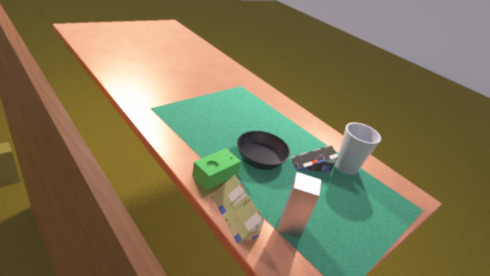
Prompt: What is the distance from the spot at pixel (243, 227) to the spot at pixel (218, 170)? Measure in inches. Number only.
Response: 5.2

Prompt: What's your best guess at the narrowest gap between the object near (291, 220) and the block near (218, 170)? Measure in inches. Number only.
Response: 5.4

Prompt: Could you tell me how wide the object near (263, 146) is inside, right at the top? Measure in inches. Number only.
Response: 5.0

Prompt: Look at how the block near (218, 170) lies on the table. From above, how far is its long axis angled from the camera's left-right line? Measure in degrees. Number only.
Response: 44

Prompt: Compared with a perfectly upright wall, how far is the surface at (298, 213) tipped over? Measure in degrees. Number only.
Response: 0

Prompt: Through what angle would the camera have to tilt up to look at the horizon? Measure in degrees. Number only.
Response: 35

